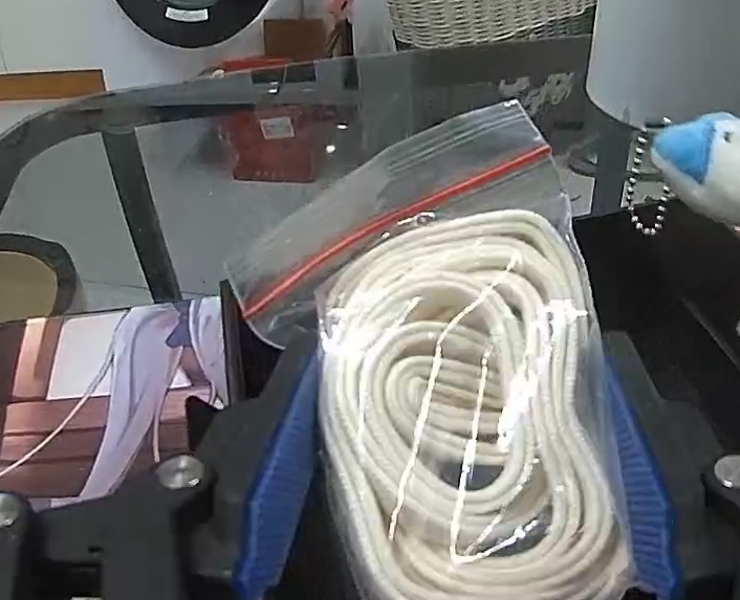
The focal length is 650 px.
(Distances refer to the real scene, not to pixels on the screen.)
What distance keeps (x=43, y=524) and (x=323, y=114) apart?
0.43m

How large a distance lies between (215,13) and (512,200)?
4.098ft

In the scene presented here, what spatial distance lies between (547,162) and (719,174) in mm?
41

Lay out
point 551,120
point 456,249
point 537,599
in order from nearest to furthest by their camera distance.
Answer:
point 537,599 → point 456,249 → point 551,120

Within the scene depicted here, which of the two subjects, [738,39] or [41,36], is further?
[41,36]

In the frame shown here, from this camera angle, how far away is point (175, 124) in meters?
0.48

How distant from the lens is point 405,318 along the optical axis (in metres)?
0.12

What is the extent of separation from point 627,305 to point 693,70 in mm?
233

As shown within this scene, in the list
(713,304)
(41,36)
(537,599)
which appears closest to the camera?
(537,599)

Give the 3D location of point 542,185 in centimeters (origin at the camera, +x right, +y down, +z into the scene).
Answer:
(3.7, -2.4, 13.3)

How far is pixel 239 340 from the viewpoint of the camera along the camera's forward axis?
18.5 centimetres

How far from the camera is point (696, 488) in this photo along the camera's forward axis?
2.98 inches

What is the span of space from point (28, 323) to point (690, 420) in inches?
12.02

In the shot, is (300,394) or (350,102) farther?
(350,102)

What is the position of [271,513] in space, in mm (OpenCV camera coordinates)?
(-14, 30, 86)

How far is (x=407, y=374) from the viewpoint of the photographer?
114 mm

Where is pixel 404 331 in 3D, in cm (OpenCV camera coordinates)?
(0.6, 0.6, 11.6)

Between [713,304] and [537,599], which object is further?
[713,304]

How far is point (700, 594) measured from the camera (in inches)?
2.62

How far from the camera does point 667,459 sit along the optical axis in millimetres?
82

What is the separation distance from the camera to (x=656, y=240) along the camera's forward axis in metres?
0.23

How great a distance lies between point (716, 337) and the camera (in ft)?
0.72
